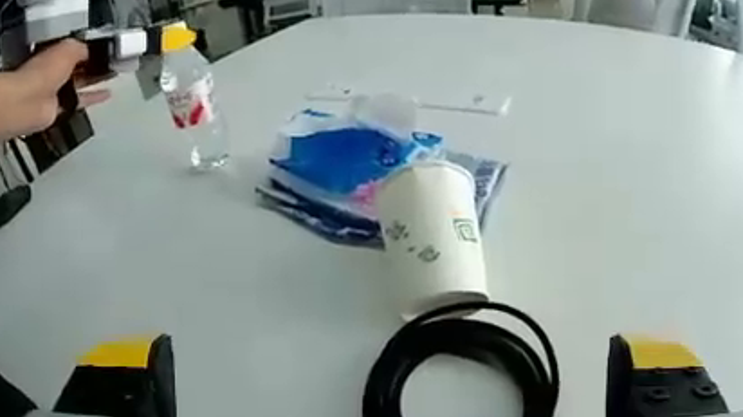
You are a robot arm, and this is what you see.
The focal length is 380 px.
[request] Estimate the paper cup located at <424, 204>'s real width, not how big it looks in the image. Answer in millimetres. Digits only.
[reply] 57
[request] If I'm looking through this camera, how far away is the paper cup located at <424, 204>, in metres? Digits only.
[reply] 0.220
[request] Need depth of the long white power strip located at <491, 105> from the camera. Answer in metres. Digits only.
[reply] 0.481
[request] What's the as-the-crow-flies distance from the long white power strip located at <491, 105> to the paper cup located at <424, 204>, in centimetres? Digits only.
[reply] 30.6
